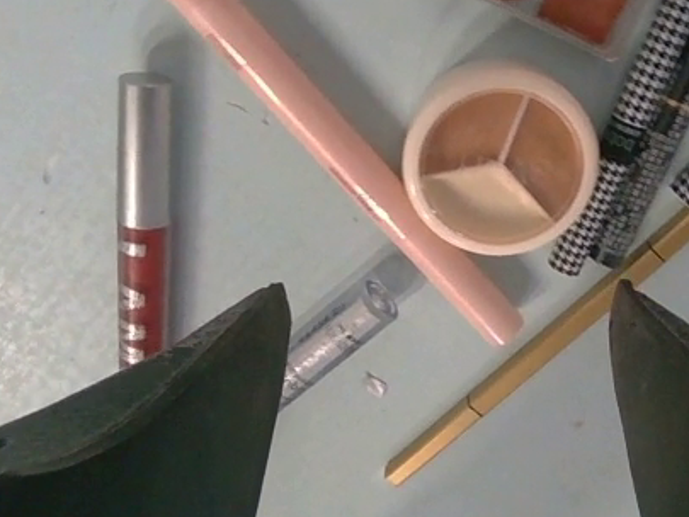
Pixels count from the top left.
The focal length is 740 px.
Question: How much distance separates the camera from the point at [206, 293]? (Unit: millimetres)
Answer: 226 mm

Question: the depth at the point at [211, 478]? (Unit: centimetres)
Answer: 10.6 cm

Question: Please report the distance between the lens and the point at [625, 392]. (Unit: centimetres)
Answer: 13.0 cm

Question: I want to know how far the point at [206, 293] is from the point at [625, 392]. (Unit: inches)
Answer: 5.2 in

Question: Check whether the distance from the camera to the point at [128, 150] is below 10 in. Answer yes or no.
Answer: Yes

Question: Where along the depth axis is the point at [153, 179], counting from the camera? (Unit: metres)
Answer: 0.201 m

